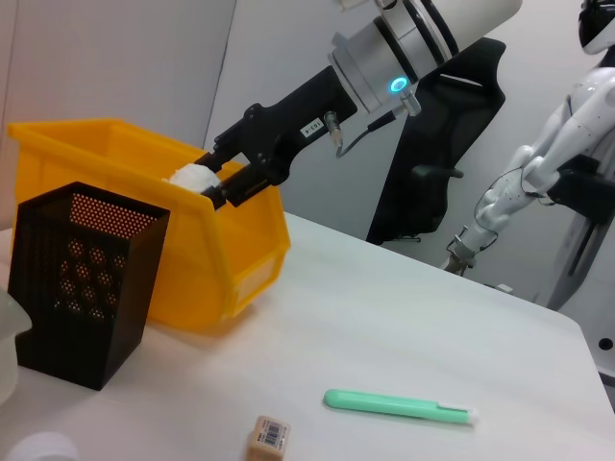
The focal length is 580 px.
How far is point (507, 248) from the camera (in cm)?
249.6
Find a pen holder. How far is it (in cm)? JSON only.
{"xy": [88, 244], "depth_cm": 35.1}
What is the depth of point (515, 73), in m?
2.38
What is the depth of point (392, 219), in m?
2.33
